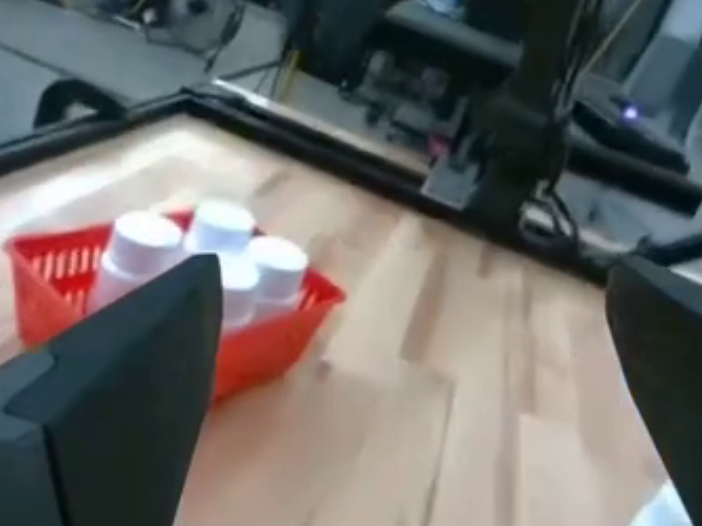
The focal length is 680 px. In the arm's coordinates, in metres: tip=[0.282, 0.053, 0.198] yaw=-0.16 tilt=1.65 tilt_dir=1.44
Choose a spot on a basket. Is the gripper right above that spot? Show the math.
Basket: pixel (280, 346)
Going straight down, the gripper lands: below the picture
Error right in the picture: about 0.000 m
Error up in the picture: about 0.235 m
Picture right, in the arm's axes = (cos(yaw), sin(yaw)) = (cos(-0.16), sin(-0.16)) = (0.987, -0.159)
Picture up, in the arm's axes = (-sin(yaw), cos(yaw)) = (0.159, 0.987)
Move = error right * picture right + error up * picture up = 0.000 * (0.987, -0.159) + 0.235 * (0.159, 0.987) = (0.037, 0.232) m
New position = tip + move = (0.282, 0.053) + (0.037, 0.232) = (0.319, 0.285) m
Length of the move = sqrt(0.037^2 + 0.232^2) = 0.235 m
Lined up (within 0.02 m)? 0.235 >= 0.02, so no
